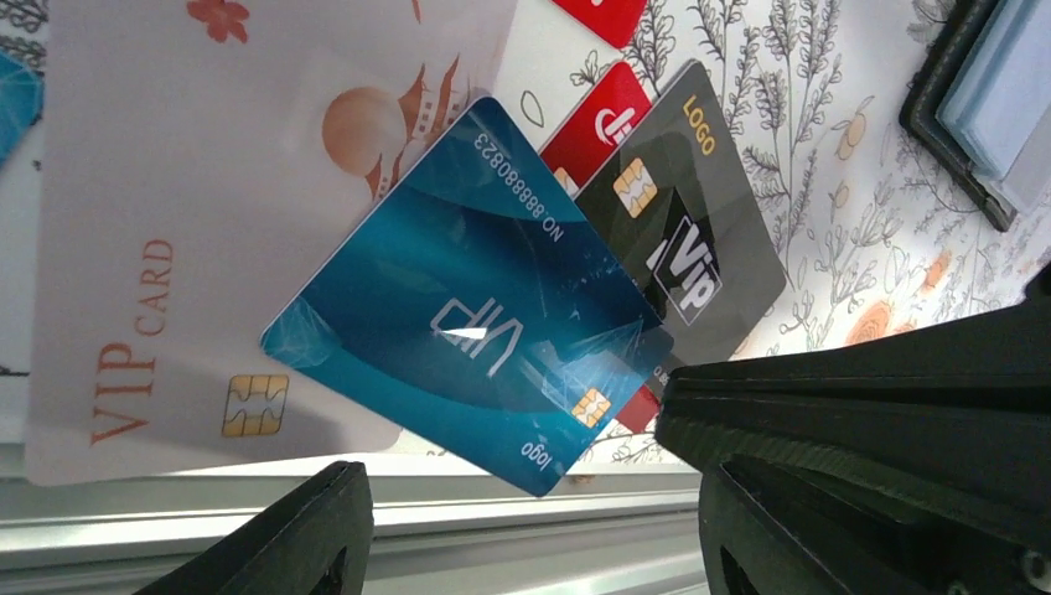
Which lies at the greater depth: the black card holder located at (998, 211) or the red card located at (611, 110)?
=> the black card holder
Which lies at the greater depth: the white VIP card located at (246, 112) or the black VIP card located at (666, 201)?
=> the black VIP card
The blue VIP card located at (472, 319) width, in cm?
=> about 5.4 centimetres
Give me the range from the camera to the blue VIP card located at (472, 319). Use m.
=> about 0.102 metres
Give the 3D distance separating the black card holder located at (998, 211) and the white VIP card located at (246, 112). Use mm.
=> about 297 millimetres
